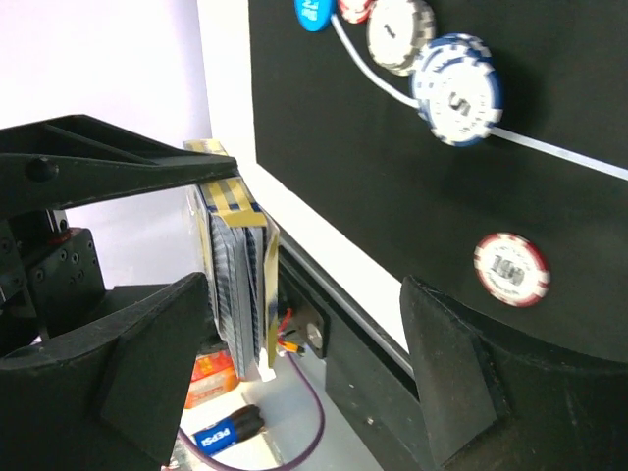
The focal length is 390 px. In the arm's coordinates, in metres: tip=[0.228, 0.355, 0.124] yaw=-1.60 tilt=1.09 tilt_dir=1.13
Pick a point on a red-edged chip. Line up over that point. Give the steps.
Red-edged chip: pixel (511, 267)
Where the gripper would land: (304, 282)
Gap right in the picture ~ 0.014 m
Gap up in the picture ~ -0.024 m (as if seen from straight overhead; perspective puts the point's pixel above the landing spot)
Picture right, in the arm's axes = (cos(yaw), sin(yaw)) = (cos(-1.60), sin(-1.60)) = (-0.029, -1.000)
Picture up, in the arm's axes = (-sin(yaw), cos(yaw)) = (1.000, -0.029)
Move = gap right * picture right + gap up * picture up = 0.014 * (-0.029, -1.000) + (-0.024) * (1.000, -0.029) = (-0.024, -0.013) m
New position = tip + move = (0.228, 0.355) + (-0.024, -0.013) = (0.204, 0.342) m
Length of the move = sqrt((-0.024)**2 + (-0.013)**2) = 0.027 m
Lined up before the move (within 0.02 m)? 0.027 >= 0.02, so no
